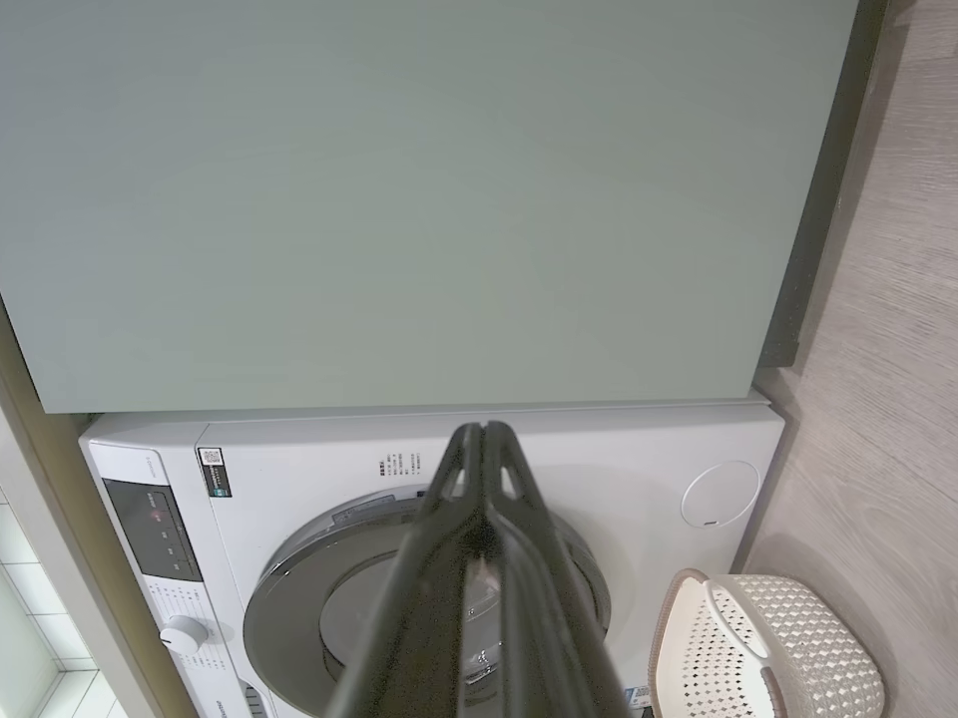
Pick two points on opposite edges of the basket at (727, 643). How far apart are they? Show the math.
Real size ≈ 27.3 cm
Endpoints: (654, 643), (858, 643)
Size in the image = 858 - 654 = 204 px
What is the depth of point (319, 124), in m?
0.426
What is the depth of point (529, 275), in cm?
51.1
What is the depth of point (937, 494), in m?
0.470
